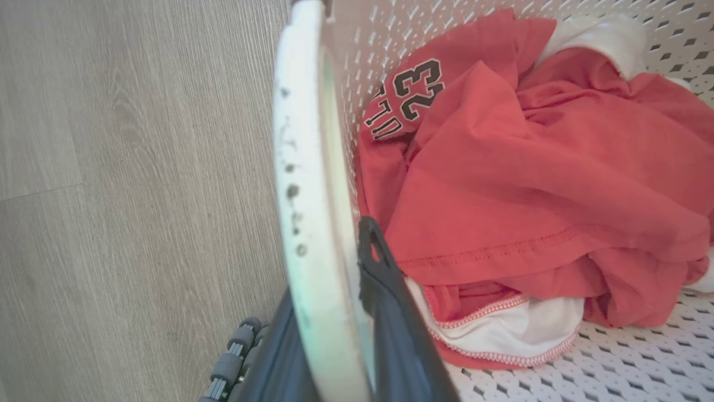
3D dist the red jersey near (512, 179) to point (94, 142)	45cm
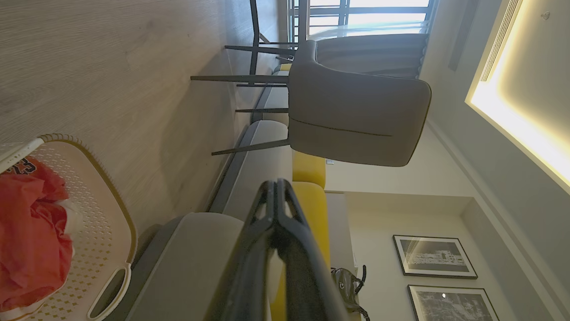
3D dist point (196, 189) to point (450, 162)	305cm
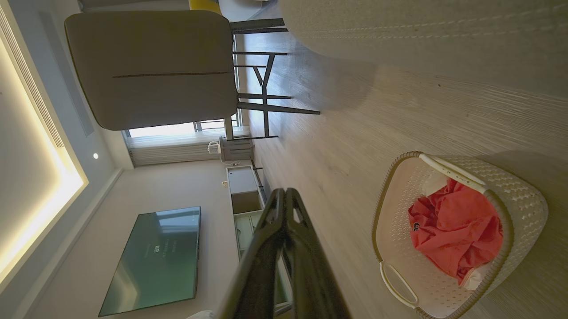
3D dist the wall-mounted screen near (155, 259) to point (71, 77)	267cm
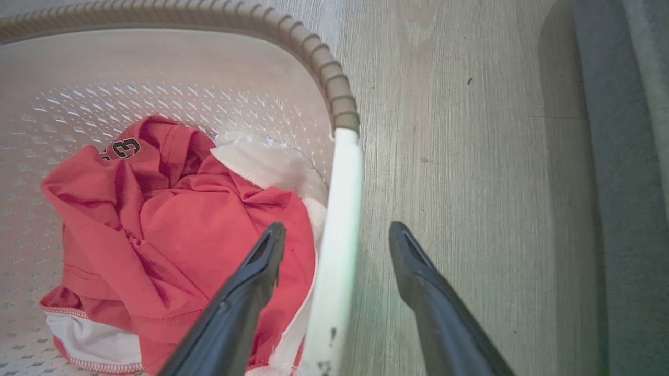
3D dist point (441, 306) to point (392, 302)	16cm
